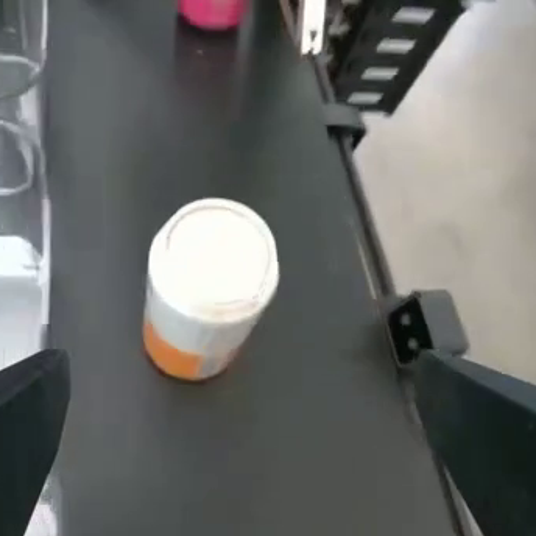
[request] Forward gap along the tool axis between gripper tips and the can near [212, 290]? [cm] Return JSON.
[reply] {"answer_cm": 12.9}
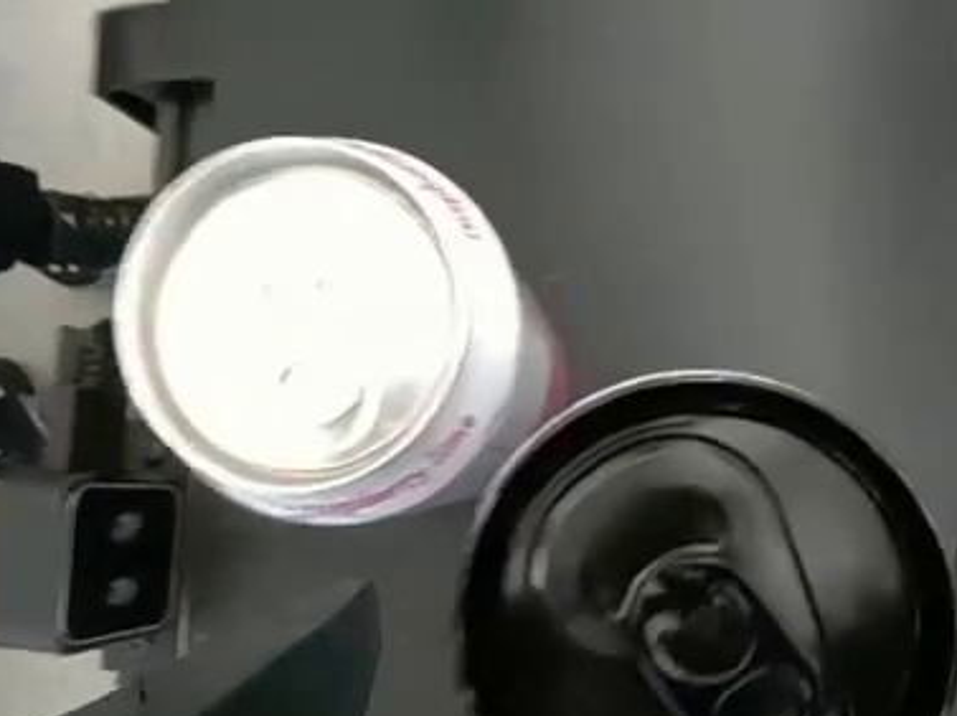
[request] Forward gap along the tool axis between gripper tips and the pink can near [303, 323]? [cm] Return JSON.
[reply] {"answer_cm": 3.9}
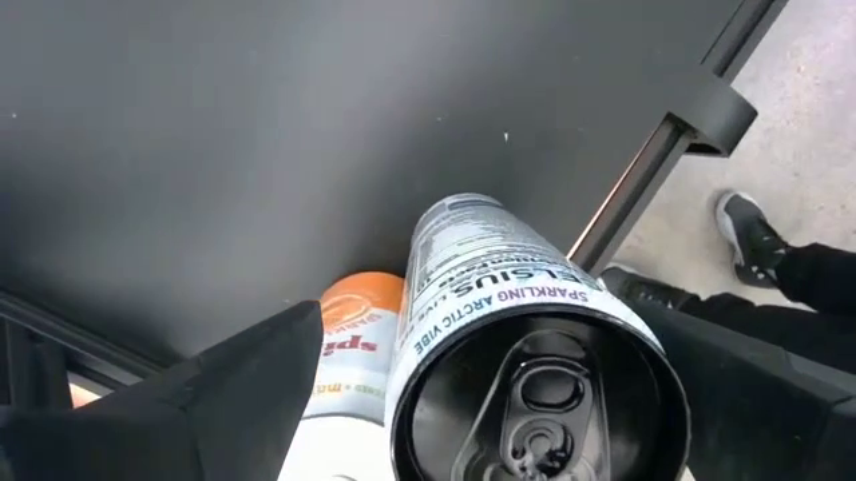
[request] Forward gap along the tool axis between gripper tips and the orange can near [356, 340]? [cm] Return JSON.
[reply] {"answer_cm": 2.9}
